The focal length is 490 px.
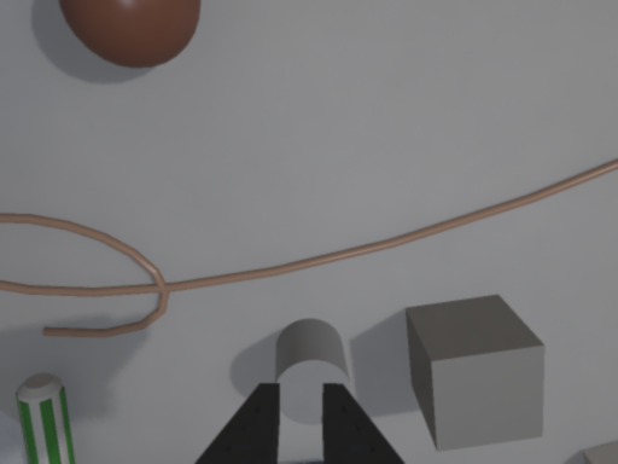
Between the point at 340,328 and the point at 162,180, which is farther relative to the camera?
the point at 340,328

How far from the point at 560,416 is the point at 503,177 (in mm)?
129

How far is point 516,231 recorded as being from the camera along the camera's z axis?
0.696 feet

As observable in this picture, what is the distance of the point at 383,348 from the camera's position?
0.748ft

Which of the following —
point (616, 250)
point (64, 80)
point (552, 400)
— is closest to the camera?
point (64, 80)

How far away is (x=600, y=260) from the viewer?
218 millimetres

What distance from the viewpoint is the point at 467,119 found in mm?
196

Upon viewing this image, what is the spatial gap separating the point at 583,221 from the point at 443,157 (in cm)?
6.9

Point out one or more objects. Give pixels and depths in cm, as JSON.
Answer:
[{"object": "block", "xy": [476, 372], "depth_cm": 18.4}, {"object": "cylinder", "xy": [308, 367], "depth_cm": 19.1}]

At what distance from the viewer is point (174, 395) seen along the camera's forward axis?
9.11 inches

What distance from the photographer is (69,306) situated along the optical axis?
8.43 inches

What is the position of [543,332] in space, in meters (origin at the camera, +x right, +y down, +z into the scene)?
(0.109, 0.047, 0.229)

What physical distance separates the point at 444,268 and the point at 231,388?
11.3 cm

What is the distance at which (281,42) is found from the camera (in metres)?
0.18

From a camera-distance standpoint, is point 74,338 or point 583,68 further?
point 74,338

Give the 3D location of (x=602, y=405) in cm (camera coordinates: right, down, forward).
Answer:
(14.5, 8.6, 24.4)

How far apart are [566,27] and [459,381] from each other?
0.14m

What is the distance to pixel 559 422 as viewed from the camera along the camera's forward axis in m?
0.25
